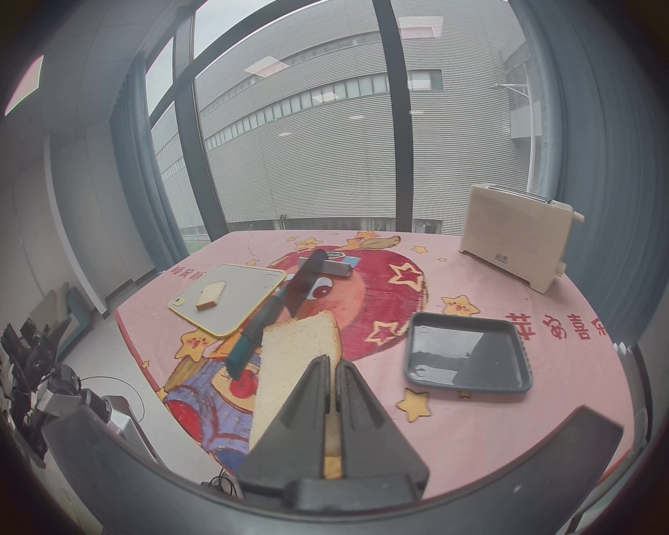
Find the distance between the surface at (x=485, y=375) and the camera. 0.147 m
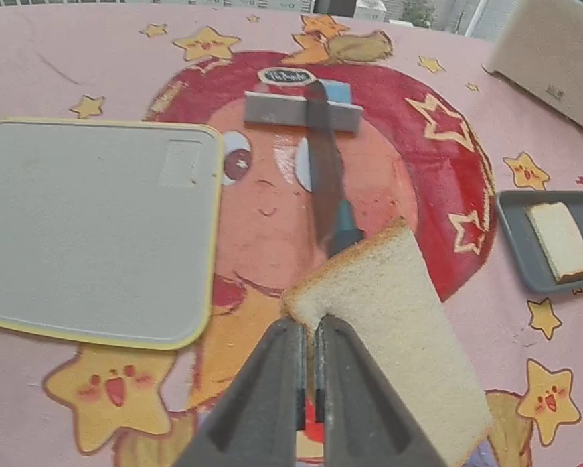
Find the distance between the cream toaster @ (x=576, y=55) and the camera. 0.337 m
